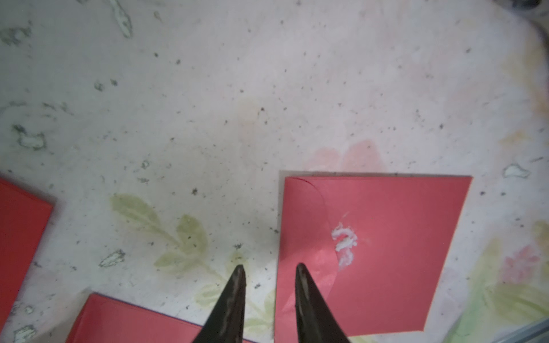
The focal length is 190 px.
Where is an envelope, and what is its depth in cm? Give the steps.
Position in the image: (387, 252)
Opposite edges: (278, 258), (445, 260)
Span in the image = √((445 - 278)² + (260 - 258)²) = 167 px
Real span ≈ 10.7 cm
Distance = focal length · real span / span in the image = 190 · 10.7 / 167 = 12.2 cm
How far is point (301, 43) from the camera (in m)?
0.09
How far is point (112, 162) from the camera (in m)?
0.09
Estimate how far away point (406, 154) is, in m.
0.10
